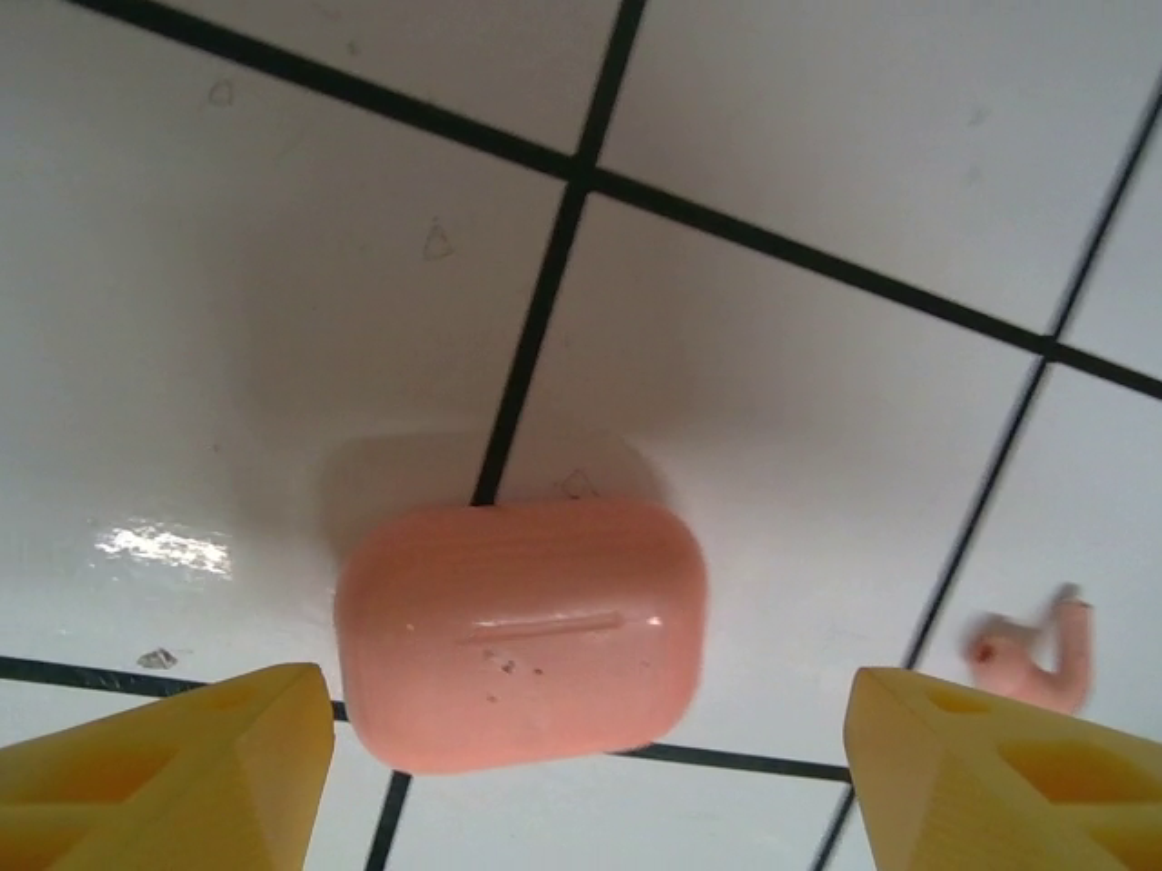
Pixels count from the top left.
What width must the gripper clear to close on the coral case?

I'd say 5.9 centimeters.

